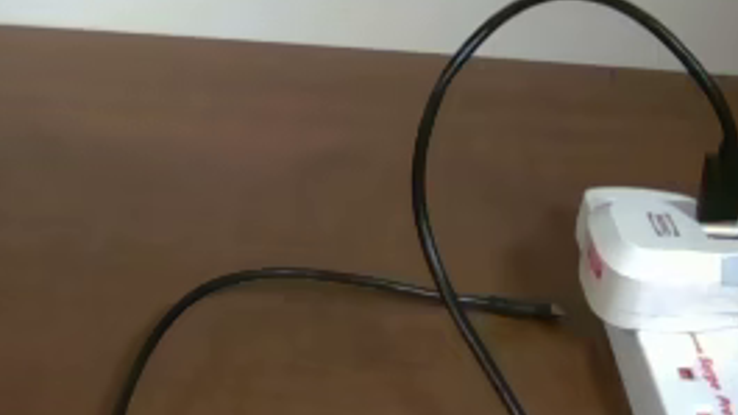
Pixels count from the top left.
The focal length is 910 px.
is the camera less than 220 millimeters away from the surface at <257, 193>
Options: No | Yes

No

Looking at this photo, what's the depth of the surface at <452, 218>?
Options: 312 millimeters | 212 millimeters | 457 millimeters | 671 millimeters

457 millimeters

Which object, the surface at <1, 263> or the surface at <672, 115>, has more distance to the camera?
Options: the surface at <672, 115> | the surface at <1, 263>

the surface at <672, 115>

